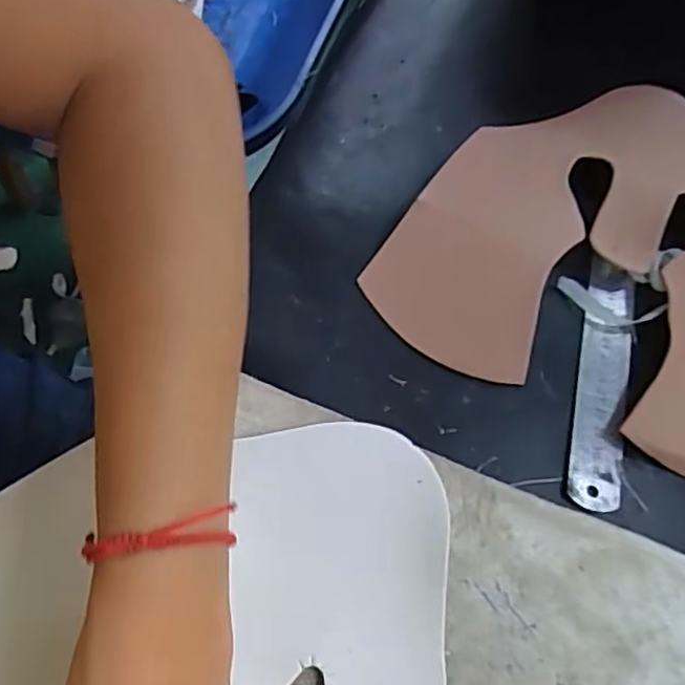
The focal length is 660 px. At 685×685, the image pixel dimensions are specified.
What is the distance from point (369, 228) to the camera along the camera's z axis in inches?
13.71

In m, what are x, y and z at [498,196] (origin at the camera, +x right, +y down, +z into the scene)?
(0.079, -0.075, 0.347)

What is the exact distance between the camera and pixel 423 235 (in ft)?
1.110

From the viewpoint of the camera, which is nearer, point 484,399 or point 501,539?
point 501,539

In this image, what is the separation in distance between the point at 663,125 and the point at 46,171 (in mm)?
951

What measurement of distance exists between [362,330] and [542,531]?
0.400 ft

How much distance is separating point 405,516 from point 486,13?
12.91 inches

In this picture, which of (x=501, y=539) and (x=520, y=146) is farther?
(x=520, y=146)

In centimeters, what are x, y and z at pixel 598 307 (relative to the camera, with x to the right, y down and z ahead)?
(13.3, -1.8, 36.1)

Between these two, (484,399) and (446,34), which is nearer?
(484,399)

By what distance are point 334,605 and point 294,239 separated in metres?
0.182

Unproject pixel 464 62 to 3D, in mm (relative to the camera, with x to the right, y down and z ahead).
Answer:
(71, -167, 405)

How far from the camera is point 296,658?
9.38 inches

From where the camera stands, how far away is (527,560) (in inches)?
10.74

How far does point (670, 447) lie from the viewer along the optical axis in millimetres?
325

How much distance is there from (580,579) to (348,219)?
201 mm

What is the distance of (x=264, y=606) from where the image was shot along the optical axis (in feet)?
0.791

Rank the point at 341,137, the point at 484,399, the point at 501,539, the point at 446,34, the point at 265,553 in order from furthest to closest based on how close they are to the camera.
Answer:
the point at 446,34 > the point at 341,137 > the point at 484,399 > the point at 501,539 > the point at 265,553

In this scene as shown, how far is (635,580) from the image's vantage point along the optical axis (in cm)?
27.7

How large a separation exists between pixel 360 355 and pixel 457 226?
3.20 inches

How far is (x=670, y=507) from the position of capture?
1.064 feet

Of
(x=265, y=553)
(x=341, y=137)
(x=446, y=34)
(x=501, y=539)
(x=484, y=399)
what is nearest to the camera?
(x=265, y=553)

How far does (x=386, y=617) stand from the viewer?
24.6 centimetres
